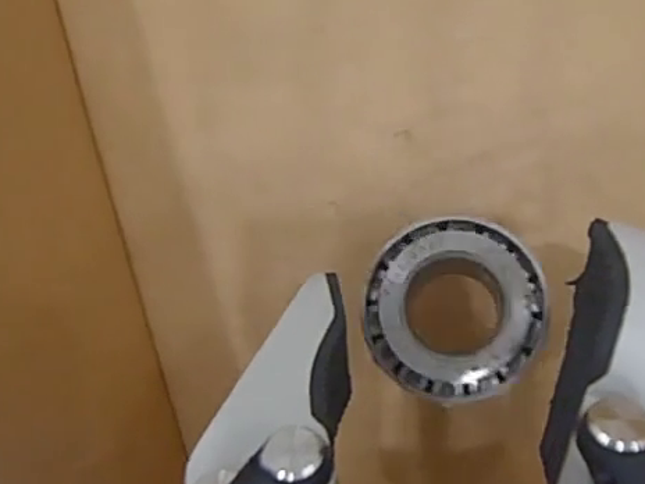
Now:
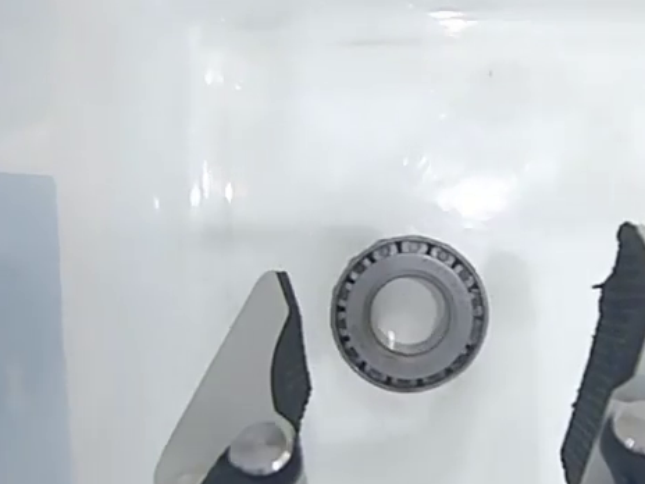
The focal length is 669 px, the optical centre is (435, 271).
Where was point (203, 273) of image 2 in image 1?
out of view
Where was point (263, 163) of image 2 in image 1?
out of view
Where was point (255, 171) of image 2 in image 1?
out of view
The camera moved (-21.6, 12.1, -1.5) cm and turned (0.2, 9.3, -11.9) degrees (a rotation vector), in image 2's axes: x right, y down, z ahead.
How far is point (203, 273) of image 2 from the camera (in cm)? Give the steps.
Match in image 1: out of view, so can't triangulate
Estimated depth ~ 17.3 cm
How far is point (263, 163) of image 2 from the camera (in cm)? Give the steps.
Match in image 1: out of view, so can't triangulate
Estimated depth ~ 17.2 cm
